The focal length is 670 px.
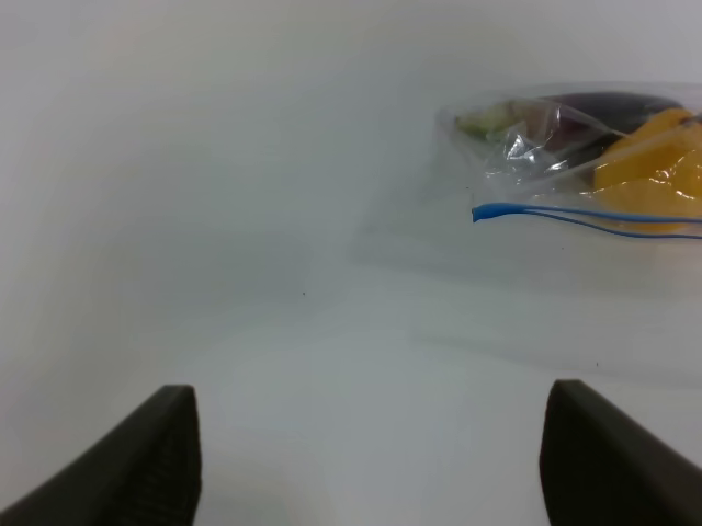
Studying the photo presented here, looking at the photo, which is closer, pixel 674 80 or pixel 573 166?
pixel 573 166

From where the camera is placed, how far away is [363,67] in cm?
54.0

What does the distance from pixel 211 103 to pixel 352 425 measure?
270mm

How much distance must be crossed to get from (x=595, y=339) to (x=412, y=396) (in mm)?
121

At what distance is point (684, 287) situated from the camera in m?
0.436

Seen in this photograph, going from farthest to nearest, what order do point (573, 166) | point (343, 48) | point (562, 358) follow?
point (343, 48) > point (573, 166) > point (562, 358)

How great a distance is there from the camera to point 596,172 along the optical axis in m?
0.454

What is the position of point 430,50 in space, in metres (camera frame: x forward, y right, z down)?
(0.562, 0.068, -0.175)

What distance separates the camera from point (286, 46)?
0.548 meters

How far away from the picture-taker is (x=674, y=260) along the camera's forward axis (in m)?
0.449

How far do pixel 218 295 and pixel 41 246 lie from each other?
0.366ft

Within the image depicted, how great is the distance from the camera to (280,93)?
0.511 metres

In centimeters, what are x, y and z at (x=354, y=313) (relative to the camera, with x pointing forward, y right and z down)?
(39.6, 0.3, 3.3)

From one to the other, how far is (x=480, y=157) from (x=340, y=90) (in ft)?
0.402

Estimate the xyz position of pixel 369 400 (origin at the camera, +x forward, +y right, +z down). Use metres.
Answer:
(0.363, 0.011, 0.077)

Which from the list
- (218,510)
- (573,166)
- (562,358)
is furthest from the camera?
(573,166)

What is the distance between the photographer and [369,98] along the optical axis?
51.8 centimetres

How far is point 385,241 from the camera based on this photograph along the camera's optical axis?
17.05 inches

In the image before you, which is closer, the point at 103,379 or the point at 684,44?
the point at 103,379

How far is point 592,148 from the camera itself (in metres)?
0.458

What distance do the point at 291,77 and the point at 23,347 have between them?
0.925 feet

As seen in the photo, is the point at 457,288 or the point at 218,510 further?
the point at 457,288

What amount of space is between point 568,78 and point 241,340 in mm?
361
